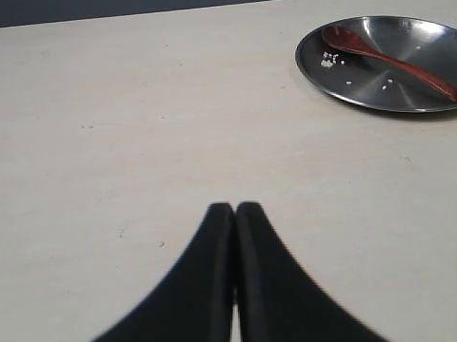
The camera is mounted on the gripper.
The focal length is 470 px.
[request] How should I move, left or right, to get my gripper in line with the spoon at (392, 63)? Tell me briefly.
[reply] From what I can see, right.
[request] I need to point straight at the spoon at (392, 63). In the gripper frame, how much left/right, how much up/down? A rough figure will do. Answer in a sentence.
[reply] It's 16 centimeters right and 5 centimeters down.
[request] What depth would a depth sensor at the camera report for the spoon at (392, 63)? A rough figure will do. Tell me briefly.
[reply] Roughly 48 centimeters.
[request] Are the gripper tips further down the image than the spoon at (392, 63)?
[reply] Yes.
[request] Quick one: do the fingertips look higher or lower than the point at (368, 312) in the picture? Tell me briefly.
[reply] The fingertips are higher in the picture.
